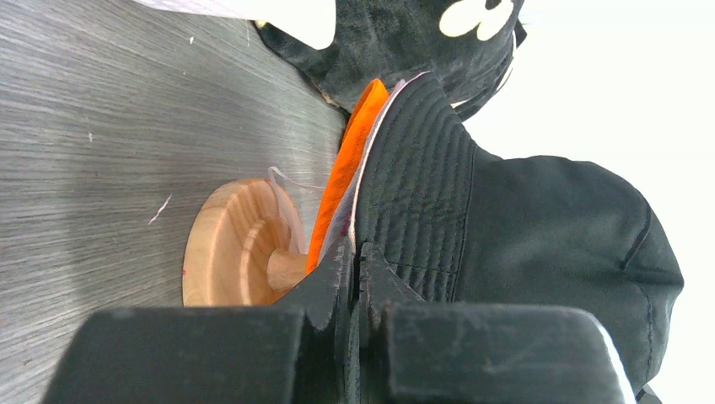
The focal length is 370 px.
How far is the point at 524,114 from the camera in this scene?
81.2 centimetres

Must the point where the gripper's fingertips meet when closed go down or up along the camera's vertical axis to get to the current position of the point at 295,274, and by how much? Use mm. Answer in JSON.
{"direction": "down", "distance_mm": 37}

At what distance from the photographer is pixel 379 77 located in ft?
1.37

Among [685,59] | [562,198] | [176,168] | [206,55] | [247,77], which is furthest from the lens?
[685,59]

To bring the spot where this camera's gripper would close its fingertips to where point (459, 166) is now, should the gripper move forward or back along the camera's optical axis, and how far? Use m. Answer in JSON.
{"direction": "forward", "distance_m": 0.065}

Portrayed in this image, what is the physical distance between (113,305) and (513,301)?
205 mm

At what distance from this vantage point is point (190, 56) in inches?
9.92

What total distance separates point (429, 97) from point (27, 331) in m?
0.23

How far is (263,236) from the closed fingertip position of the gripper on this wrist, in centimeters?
15.0

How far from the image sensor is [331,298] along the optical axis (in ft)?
0.28

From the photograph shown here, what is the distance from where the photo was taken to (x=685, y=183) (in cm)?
74.0

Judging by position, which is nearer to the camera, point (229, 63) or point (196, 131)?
point (196, 131)

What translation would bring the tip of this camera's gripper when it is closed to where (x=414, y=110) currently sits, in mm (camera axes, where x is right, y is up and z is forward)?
(34, 70, 54)

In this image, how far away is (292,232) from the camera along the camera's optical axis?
0.34 meters

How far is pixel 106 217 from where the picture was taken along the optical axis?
18.4 cm

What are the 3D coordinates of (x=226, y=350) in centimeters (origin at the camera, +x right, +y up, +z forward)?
(-1.2, -1.3, 3.2)

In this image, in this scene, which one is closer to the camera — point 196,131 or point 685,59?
point 196,131

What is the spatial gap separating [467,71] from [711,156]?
24.99 inches

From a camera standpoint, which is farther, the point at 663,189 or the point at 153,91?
the point at 663,189

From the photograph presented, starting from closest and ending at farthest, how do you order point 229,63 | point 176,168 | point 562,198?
point 562,198 → point 176,168 → point 229,63

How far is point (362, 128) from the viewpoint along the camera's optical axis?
0.19m

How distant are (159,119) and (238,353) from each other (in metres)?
0.23

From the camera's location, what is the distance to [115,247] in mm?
189

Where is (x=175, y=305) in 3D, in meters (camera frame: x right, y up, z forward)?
(-0.114, -0.063, 0.227)

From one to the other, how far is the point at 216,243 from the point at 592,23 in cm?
89.1

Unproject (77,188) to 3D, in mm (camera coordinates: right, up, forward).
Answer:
(-133, 8, 171)
